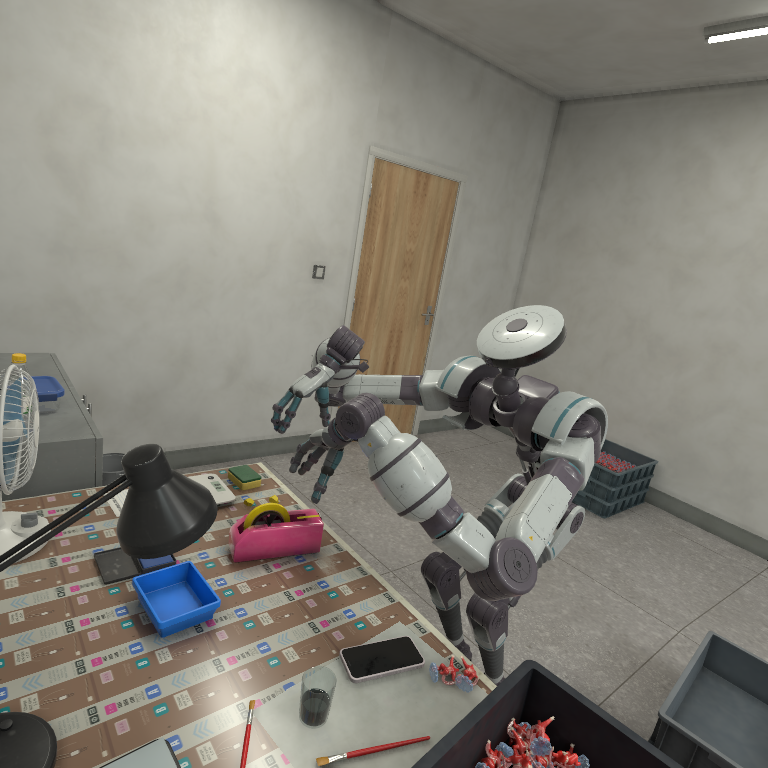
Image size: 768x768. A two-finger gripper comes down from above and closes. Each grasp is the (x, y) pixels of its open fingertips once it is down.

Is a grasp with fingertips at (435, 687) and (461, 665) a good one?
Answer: No

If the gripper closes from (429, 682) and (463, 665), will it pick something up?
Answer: No

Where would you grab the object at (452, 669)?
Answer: [[432, 665], [455, 690]]

